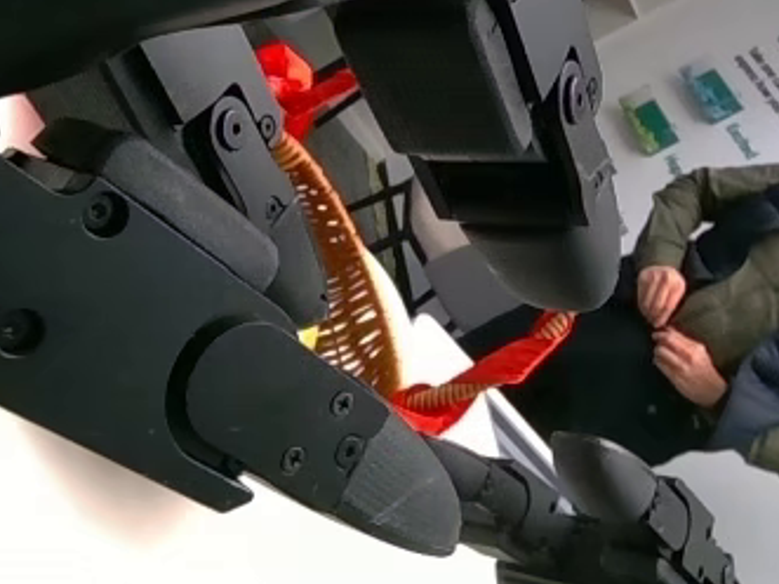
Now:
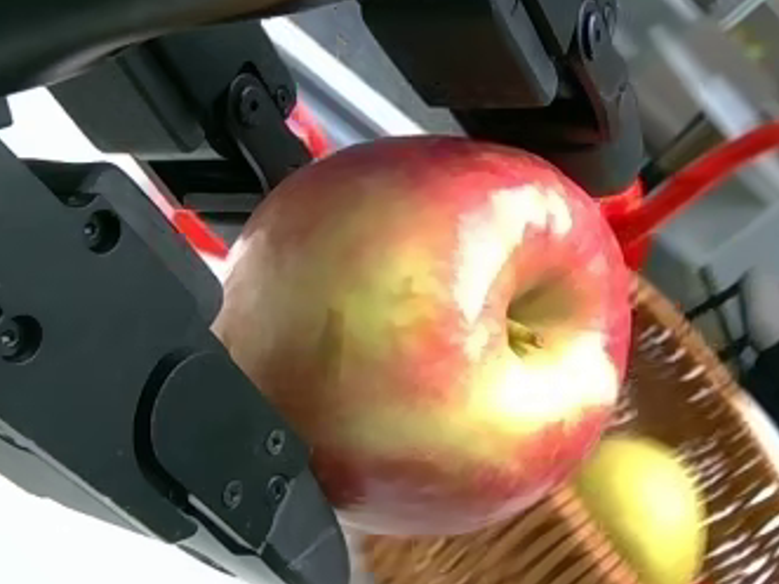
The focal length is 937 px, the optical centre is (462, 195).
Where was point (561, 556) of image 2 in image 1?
hidden
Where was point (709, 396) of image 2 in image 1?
[342, 241]
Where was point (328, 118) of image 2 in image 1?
out of view
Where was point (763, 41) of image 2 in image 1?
out of view
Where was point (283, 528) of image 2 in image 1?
on the gripper
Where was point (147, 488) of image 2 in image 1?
on the gripper
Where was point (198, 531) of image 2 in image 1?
on the gripper
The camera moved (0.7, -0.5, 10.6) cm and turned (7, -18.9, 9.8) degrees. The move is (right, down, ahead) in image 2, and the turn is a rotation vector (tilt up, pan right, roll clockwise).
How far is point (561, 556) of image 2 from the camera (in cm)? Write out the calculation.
Same point in image 1: hidden, so can't triangulate
Depth by eye ≈ 22.6 cm
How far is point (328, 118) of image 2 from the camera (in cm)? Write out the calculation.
Same point in image 1: out of view, so can't triangulate
Depth by eye ≈ 51.4 cm
